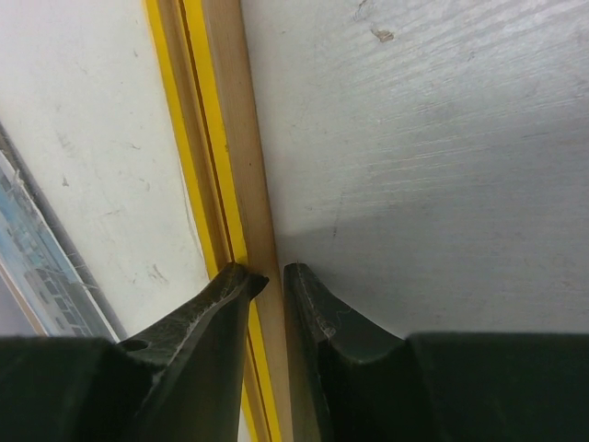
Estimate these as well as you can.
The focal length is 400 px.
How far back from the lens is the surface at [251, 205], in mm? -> 137 millimetres.
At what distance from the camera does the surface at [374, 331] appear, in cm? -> 8.2 centimetres.
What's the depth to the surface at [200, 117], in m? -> 0.128 metres.
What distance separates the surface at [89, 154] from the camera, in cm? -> 21.6 centimetres.
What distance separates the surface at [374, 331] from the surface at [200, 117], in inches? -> 3.4 inches.
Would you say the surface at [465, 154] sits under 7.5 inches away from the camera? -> Yes.
